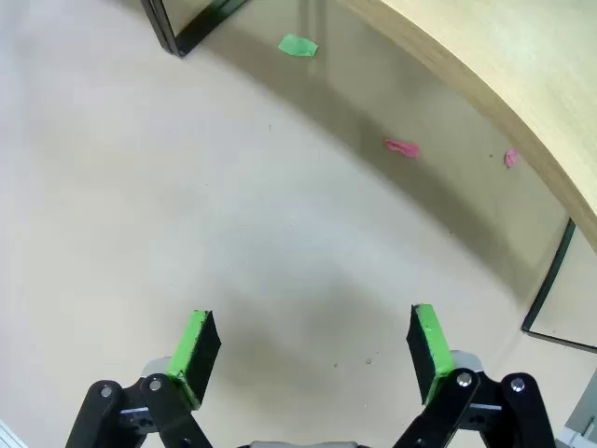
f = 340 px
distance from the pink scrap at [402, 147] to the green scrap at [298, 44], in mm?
119 millimetres.
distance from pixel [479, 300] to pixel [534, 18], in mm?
220 millimetres.
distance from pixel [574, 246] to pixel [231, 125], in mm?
344 millimetres.
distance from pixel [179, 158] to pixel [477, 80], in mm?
203 millimetres.
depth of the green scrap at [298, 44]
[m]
0.246 metres.
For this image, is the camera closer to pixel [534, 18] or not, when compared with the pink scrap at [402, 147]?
Yes.
